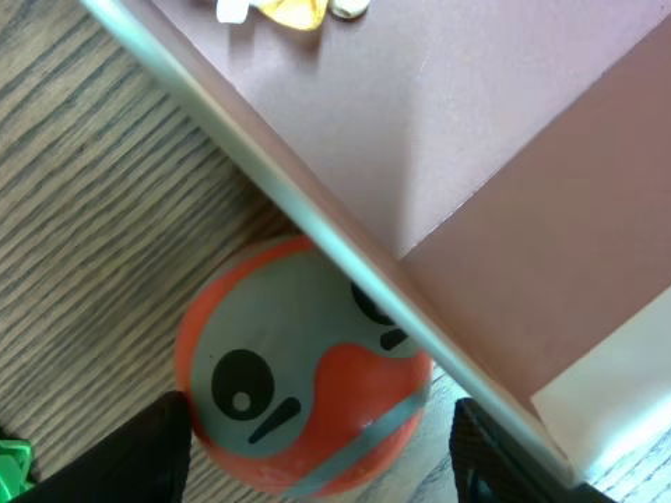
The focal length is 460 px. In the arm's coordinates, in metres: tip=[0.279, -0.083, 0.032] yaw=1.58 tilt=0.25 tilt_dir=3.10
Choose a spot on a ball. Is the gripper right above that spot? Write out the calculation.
Ball: at (304, 372)
Where the gripper would land: (318, 413)
Gap right in the picture ~ -0.003 m
Gap up in the picture ~ 0.011 m
Picture right, in the arm's axes = (cos(yaw), sin(yaw)) = (cos(1.58), sin(1.58)) = (-0.009, 1.000)
Picture up, in the arm's axes = (-sin(yaw), cos(yaw)) = (-1.000, -0.009)
Move = gap right * picture right + gap up * picture up = -0.003 * (-0.009, 1.000) + 0.011 * (-1.000, -0.009) = (-0.011, -0.003) m
New position = tip + move = (0.279, -0.083) + (-0.011, -0.003) = (0.268, -0.086) m
Length of the move = sqrt((-0.011)**2 + (-0.003)**2) = 0.011 m
Lined up (within 0.02 m)? 0.011 < 0.02, so yes
